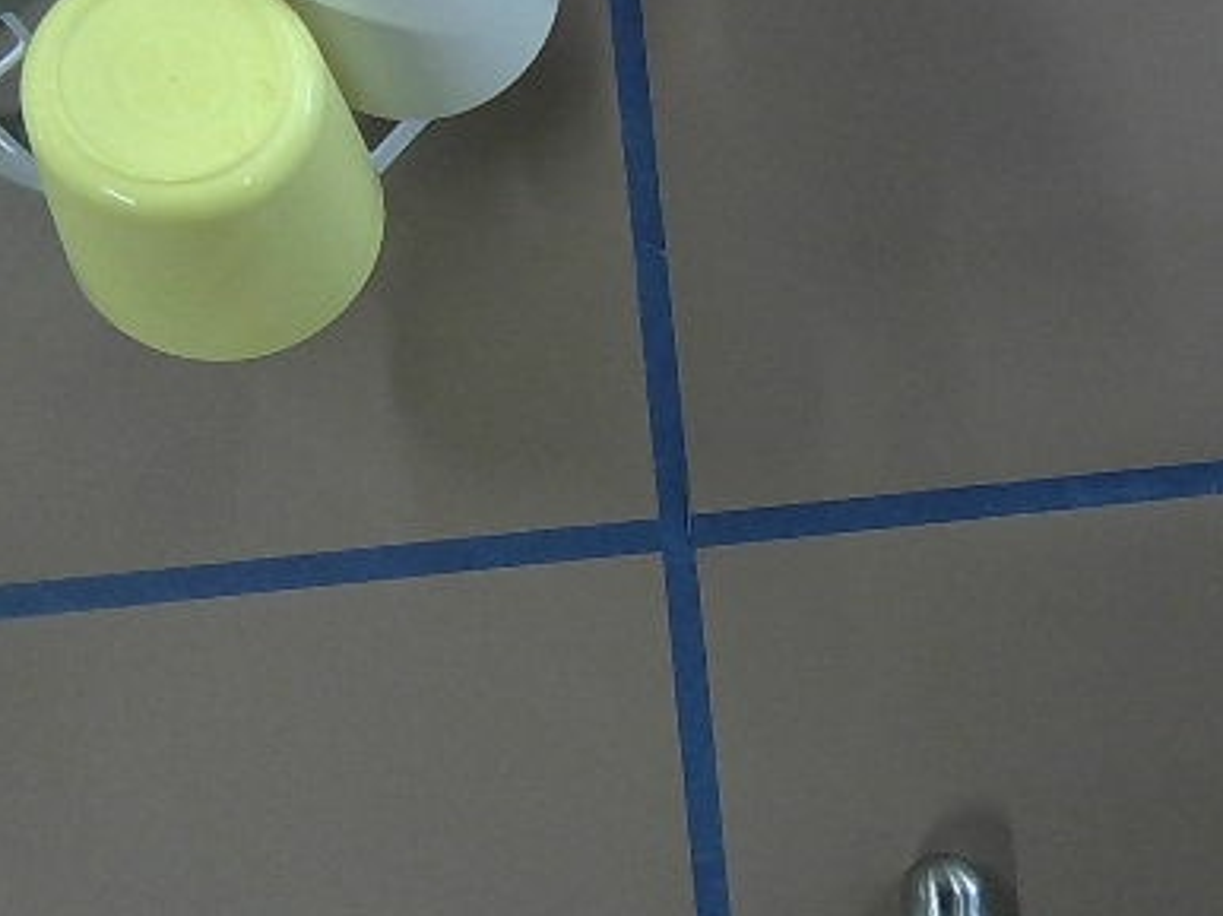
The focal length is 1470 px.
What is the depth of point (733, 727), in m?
0.428
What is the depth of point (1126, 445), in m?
0.435
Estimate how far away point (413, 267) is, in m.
0.442
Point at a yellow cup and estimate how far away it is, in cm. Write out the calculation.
Position in the image: (201, 160)
Opposite edges: (53, 206), (347, 108)
Size in the image = √((347 − 53)² + (206 − 108)²) = 310 px
Real size ≈ 6.2 cm
Distance from the camera = focal length × real size ÷ size in the image = 1470 × 6.2 ÷ 310 = 29.4 cm
